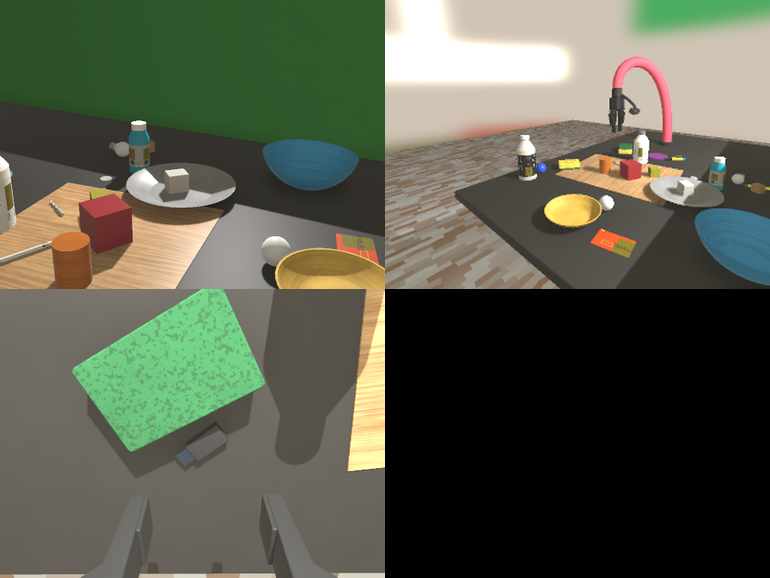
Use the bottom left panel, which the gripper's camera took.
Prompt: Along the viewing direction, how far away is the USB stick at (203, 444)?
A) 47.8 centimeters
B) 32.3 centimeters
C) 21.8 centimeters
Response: C

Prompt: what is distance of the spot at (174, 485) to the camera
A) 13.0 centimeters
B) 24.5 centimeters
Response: B

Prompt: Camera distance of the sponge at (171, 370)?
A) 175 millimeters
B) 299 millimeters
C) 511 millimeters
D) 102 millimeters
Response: A

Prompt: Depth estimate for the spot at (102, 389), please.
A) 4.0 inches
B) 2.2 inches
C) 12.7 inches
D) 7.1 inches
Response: D

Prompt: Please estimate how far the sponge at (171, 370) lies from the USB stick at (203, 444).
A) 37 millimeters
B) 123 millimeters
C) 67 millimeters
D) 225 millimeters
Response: C

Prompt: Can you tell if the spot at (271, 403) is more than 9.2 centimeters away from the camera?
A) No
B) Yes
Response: B

